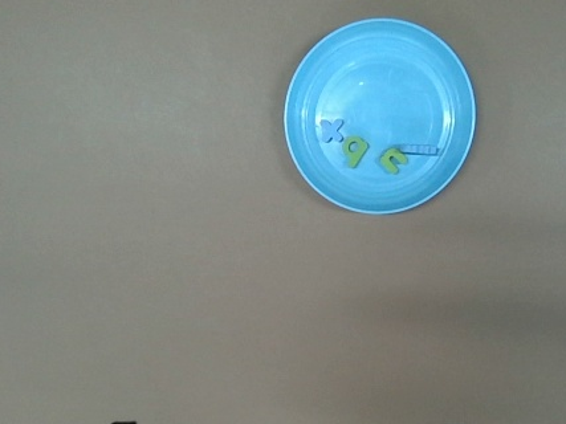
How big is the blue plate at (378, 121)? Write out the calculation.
True span ≈ 19.8 cm
Opposite edges: (379, 19), (379, 212)
Span in pixels = 212 - 19 = 193 px
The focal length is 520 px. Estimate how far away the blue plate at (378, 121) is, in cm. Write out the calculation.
Depth = focal length × true span / span in pixels = 520 × 19.8 / 193 = 53.3 cm
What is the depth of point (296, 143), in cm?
55.2
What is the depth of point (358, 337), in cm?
61.0
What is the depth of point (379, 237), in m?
0.59
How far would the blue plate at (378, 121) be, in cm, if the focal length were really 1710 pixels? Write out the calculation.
Depth = focal length × true span / span in pixels = 1710 × 19.8 / 193 = 175.4 cm
